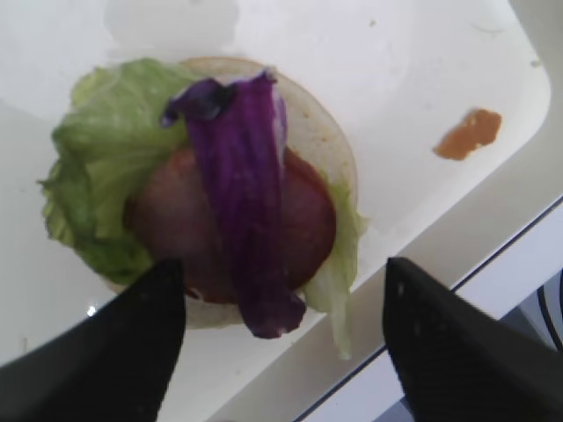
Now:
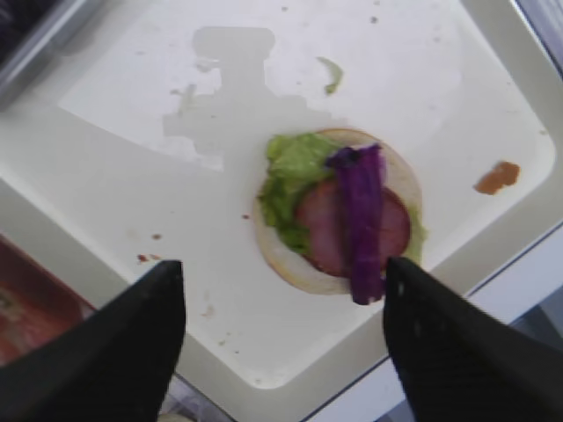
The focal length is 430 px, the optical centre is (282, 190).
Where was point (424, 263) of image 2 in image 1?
[365, 265]
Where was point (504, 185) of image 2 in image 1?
[478, 145]
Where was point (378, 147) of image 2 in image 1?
[269, 79]
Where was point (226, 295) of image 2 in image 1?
hidden
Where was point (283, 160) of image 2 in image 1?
[83, 108]
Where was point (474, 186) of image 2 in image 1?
[435, 149]
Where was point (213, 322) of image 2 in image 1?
hidden
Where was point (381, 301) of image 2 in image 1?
[306, 323]
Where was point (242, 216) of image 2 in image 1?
hidden
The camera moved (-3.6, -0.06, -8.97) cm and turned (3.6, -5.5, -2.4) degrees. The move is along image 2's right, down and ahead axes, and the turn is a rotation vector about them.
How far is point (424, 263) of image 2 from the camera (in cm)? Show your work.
Same point in image 1: (365, 265)
Lens distortion: small
Without the rotation = (365, 265) rotated by (-3.6, 5.5, 2.4) degrees = (406, 300)
Parallax in y = 300 - 263 = 37 px
Pixels from centre = 300 - 190 = 110 px
Depth = (focal length * move down - pixels from centre * move ahead) / parallax = (430 * (-0.06) - 110 * (-8.97)) / 37 = (-25.8 - (-986.7)) / 37 = 960.9 / 37 = 26.0 cm
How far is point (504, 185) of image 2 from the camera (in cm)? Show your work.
Same point in image 1: (478, 145)
Lens distortion: small
Without the rotation = (478, 145) rotated by (-3.6, 5.5, 2.4) degrees = (531, 180)
Parallax in x = 531 - 504 = 27 px
Pixels from centre = 531 - 282 = 249 px
Depth = (focal length * move right - pixels from centre * move ahead) / parallax = (430 * (-3.6) - 249 * (-8.97)) / 27 = (-1548 - (-2233.53)) / 27 = 685.53 / 27 = 25.4 cm
